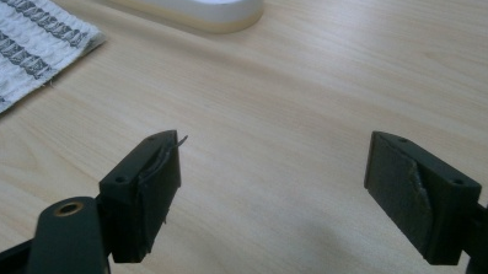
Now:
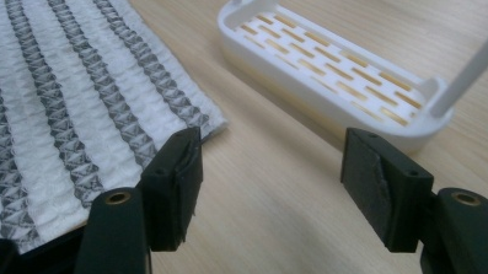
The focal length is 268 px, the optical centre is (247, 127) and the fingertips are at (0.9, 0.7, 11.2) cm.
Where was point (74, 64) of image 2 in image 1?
out of view
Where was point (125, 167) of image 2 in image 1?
[18, 79]
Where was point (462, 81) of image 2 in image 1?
out of view
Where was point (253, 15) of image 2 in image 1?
out of view
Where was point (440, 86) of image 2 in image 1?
out of view
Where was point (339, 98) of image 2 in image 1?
out of view
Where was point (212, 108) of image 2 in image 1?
[90, 27]
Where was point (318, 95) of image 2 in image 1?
out of view
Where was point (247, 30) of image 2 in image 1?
out of view
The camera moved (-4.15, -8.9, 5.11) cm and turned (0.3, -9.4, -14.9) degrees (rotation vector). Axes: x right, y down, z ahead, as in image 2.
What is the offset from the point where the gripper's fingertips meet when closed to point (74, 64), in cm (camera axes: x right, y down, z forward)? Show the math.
Same point in image 1: out of view, so can't triangulate
Depth by eye ≈ 19.7 cm
Right of the camera ≈ -12.9 cm
Down from the camera ≈ -4.7 cm
Offset = (right, down, depth) - fingertips = (-12.9, -4.7, 19.7) - (0.9, 0.7, 11.2) = (-13.8, -5.4, 8.5) cm
Between the fingers? no
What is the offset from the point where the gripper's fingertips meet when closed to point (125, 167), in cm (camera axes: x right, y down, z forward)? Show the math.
Same point in image 1: (18, 79)
Lens distortion: small
Without the rotation = (18, 79) rotated by (-0.3, 9.4, 14.9) degrees = (102, 40)
Parallax in y = 40 - 167 = -127 px
Pixels from centre = 40 - 127 = -87 px
Depth = (focal length × move down - pixels from centre × move ahead) / parallax = (268 × (-8.9) - (-87) × 5.11) / (-127) = (-2385.2 - (-444.57)) / (-127) = -1940.63 / (-127) = 15.3 cm
Right of the camera = (x - centre x) × depth / focal length = (125 - 247) × 15.3 / 268 = -7.0 cm
Down from the camera = (y - centre y) × depth / focal length = (167 - 127) × 15.3 / 268 = 2.3 cm
Offset = (right, down, depth) - fingertips = (-7.0, 2.3, 15.3) - (0.9, 0.7, 11.2) = (-7.9, 1.6, 4.1) cm
Between the fingers? no
